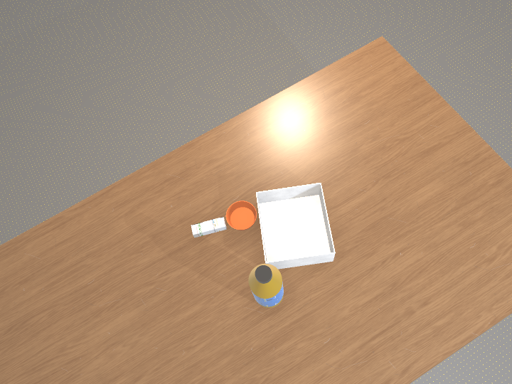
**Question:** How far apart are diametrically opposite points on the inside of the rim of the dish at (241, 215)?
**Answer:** 66mm

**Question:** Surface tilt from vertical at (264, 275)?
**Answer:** 90°

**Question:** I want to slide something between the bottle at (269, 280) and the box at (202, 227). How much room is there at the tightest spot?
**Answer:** 137mm

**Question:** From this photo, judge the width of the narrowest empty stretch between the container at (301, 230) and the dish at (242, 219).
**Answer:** 5mm

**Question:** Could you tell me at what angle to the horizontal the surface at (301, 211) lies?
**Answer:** 0°

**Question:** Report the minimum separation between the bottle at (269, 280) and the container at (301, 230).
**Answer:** 15mm

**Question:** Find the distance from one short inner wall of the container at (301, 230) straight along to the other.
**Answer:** 153mm

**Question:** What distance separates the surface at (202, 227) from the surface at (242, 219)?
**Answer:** 90mm

